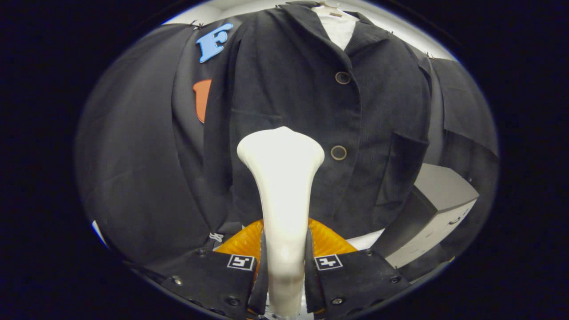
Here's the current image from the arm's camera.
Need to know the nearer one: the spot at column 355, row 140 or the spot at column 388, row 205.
the spot at column 355, row 140

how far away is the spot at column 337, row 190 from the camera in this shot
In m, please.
approx. 0.222 metres

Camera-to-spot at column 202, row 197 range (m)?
approx. 0.856 metres

